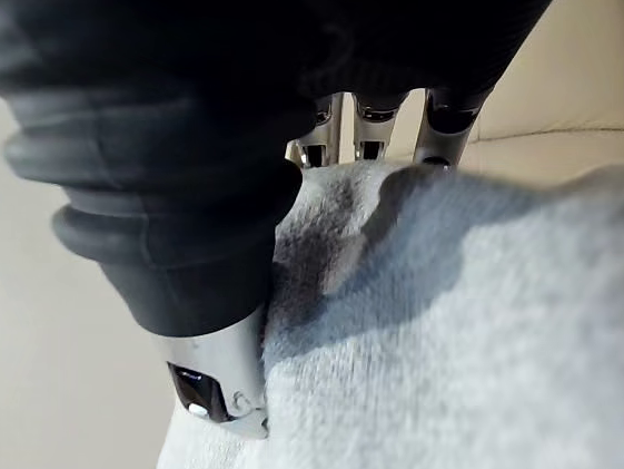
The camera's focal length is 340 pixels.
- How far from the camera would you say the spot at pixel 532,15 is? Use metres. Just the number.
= 0.063
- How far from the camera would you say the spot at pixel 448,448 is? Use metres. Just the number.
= 0.063
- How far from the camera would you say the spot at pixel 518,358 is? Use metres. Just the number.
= 0.065
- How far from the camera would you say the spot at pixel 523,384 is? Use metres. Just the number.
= 0.062
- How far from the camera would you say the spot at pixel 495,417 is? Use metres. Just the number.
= 0.062
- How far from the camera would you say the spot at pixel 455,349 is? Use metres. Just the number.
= 0.071
